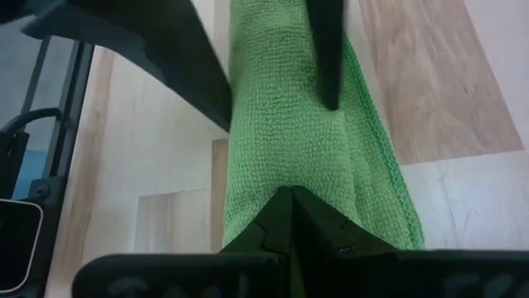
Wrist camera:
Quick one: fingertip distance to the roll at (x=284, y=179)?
I'd put it at 12 mm.
